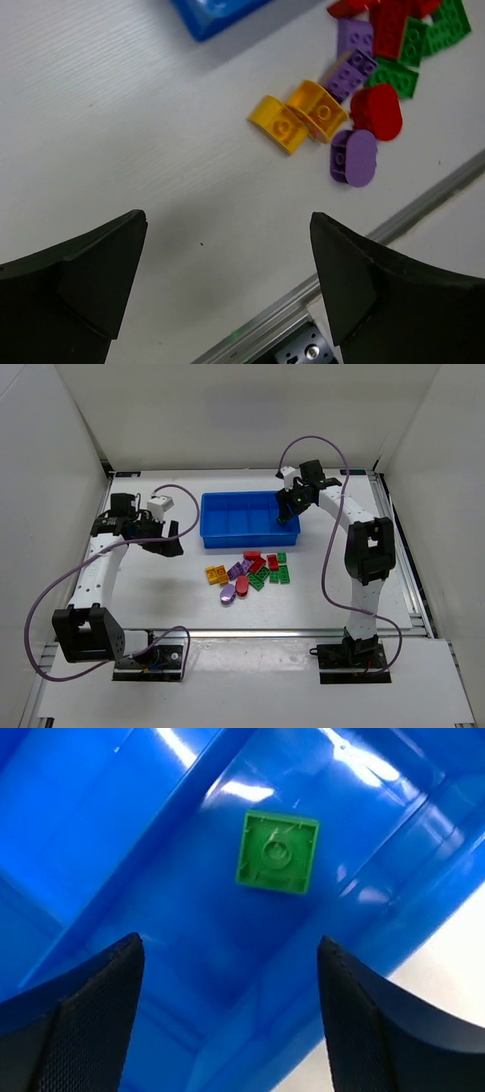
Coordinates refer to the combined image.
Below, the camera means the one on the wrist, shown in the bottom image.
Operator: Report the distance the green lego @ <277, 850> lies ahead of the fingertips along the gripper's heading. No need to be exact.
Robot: Approximately 6 centimeters
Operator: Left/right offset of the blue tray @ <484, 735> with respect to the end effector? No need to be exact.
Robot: 8 centimeters right
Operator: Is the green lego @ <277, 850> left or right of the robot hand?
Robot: Right
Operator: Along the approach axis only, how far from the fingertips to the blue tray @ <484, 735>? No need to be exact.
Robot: Approximately 6 centimeters
